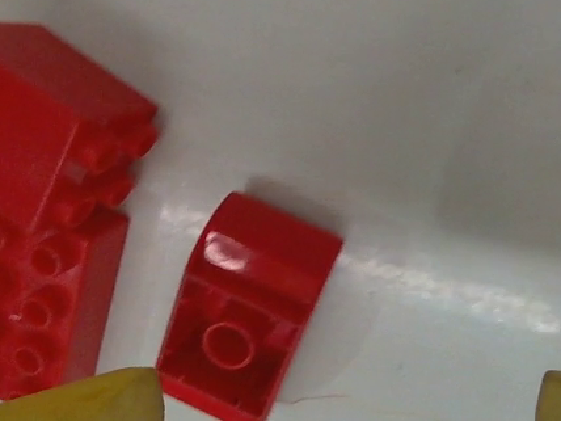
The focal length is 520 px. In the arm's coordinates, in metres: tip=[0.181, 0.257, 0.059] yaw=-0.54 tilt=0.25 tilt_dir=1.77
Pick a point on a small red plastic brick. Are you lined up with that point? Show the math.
Small red plastic brick: at (41, 286)
Going straight down, the gripper lands at: (380, 290)
Gap right in the picture ≈ -0.088 m
Gap up in the picture ≈ 0.002 m
Picture right, in the arm's axes = (cos(yaw), sin(yaw)) = (cos(-0.54), sin(-0.54)) = (0.858, -0.514)
Picture up, in the arm's axes = (-sin(yaw), cos(yaw)) = (0.514, 0.858)
Move = gap right * picture right + gap up * picture up = -0.088 * (0.858, -0.514) + 0.002 * (0.514, 0.858) = (-0.074, 0.047) m
Goal = tip + move = (0.181, 0.257) + (-0.074, 0.047) = (0.107, 0.304) m
Distance to move = sqrt((-0.074)^2 + 0.047^2) = 0.088 m
Lined up (within 0.02 m)? 0.088 >= 0.02, so no
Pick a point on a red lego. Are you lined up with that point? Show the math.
Red lego: at (260, 264)
Going straight down, the gripper lands at: (380, 290)
Gap right in the picture ≈ -0.027 m
Gap up in the picture ≈ 0.013 m
Picture right, in the arm's axes = (cos(yaw), sin(yaw)) = (cos(-0.54), sin(-0.54)) = (0.858, -0.514)
Picture up, in the arm's axes = (-sin(yaw), cos(yaw)) = (0.514, 0.858)
Move = gap right * picture right + gap up * picture up = -0.027 * (0.858, -0.514) + 0.013 * (0.514, 0.858) = (-0.016, 0.025) m
Goal = tip + move = (0.181, 0.257) + (-0.016, 0.025) = (0.165, 0.282) m
Distance to move = sqrt((-0.016)^2 + 0.025^2) = 0.030 m
Lined up (within 0.02 m)? 0.030 >= 0.02, so no
